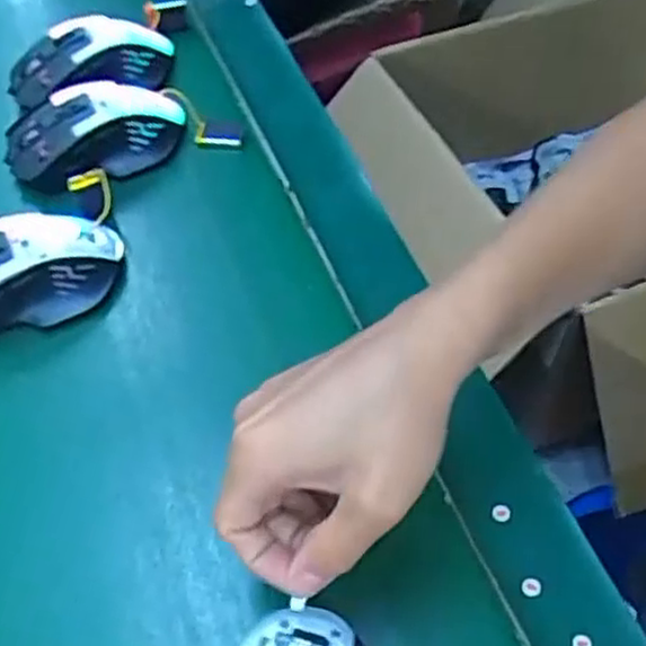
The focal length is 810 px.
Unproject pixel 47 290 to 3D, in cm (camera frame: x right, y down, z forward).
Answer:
(-15.5, -1.8, 46.8)

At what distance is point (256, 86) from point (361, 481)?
1.205ft

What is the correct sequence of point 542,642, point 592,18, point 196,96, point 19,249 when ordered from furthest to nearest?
point 592,18, point 196,96, point 19,249, point 542,642

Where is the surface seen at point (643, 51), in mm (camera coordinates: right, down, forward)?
(369, -312, 944)

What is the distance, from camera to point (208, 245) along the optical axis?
1.726 feet

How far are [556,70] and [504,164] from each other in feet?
0.384

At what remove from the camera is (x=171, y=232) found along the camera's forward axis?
52.9 centimetres

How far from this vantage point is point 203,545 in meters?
0.389

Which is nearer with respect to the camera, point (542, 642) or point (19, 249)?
point (542, 642)

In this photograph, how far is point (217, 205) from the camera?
545mm

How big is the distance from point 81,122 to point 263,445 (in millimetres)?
310

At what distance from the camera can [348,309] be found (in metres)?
0.484

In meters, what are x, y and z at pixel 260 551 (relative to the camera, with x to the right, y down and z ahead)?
(-0.026, 0.096, 0.337)

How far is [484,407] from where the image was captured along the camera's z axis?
0.417 m

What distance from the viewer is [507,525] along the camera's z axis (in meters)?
0.387

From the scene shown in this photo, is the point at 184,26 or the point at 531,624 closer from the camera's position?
the point at 531,624

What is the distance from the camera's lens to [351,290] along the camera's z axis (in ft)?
1.597

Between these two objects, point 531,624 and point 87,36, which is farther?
point 87,36

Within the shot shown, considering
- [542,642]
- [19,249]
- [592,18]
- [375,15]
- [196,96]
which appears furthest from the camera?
[375,15]

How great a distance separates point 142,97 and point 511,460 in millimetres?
349

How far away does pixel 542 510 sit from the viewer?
39.2 centimetres

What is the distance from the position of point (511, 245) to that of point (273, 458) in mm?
140

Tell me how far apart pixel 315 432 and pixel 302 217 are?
240mm
